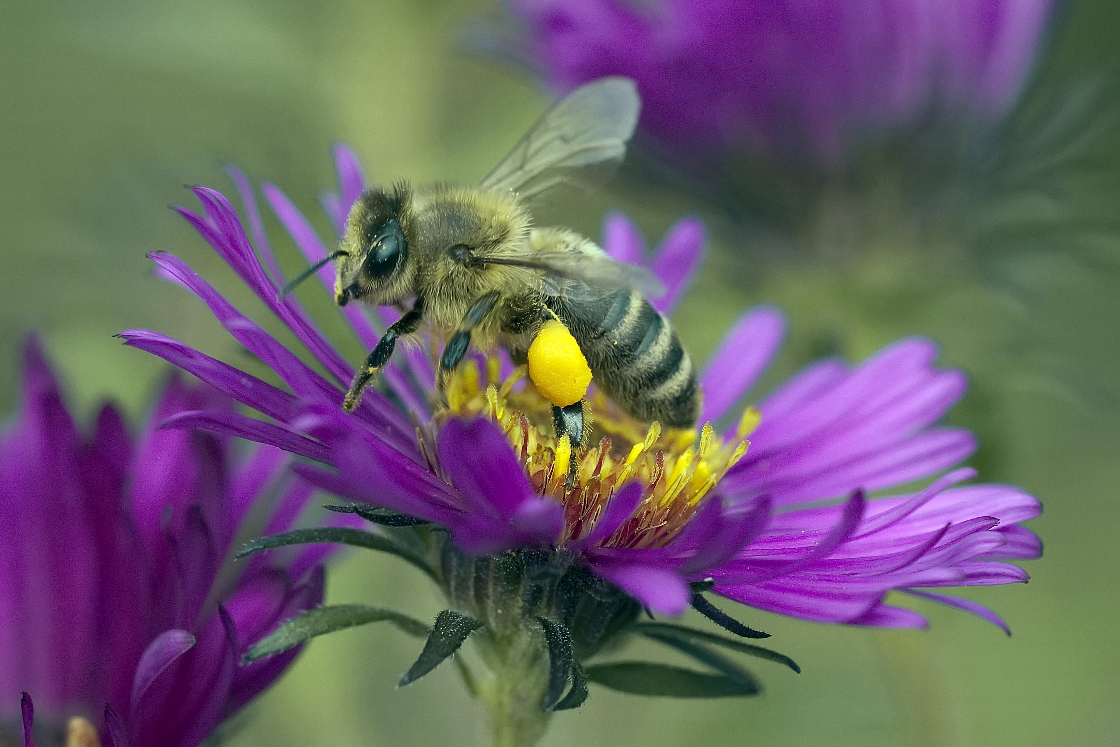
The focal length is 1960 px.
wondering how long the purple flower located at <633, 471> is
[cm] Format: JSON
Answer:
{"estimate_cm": 3.2}
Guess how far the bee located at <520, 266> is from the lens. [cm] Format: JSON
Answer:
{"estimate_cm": 6.9}
